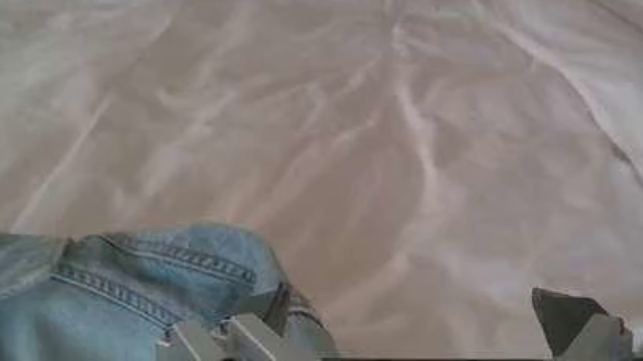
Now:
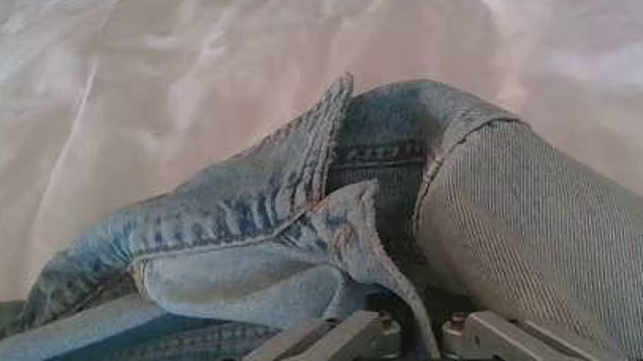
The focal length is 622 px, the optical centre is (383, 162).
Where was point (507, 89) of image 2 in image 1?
[397, 260]
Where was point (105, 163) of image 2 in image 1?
[77, 203]
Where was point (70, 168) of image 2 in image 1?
[49, 196]
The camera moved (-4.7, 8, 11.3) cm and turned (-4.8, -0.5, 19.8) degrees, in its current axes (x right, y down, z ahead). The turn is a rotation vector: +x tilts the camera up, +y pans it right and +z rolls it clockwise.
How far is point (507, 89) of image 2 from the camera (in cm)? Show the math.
Match in image 1: (397, 260)
Lens distortion: small
Corrected for the turn = (397, 260) rotated by (4.8, 0.5, -19.8) degrees = (425, 197)
Disparity in y = 197 - 89 = 108 px
Pixels from centre = 197 - 162 = 35 px
Depth = (focal length · move down - pixels from centre · move ahead) / disparity = (622 · 8 - 35 · 11.3) / 108 = (4976 - 395.5) / 108 = 4580.5 / 108 = 42.4 cm
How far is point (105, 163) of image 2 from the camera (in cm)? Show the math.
Match in image 1: (77, 203)
Lens distortion: small
Corrected for the turn = (77, 203) rotated by (4.8, 0.5, -19.8) degrees = (109, 251)
Disparity in y = 251 - 163 = 88 px
Pixels from centre = 251 - 162 = 89 px
Depth = (focal length · move down - pixels from centre · move ahead) / disparity = (622 · 8 - 89 · 11.3) / 88 = (4976 - 1005.7) / 88 = 3970.3 / 88 = 45.1 cm
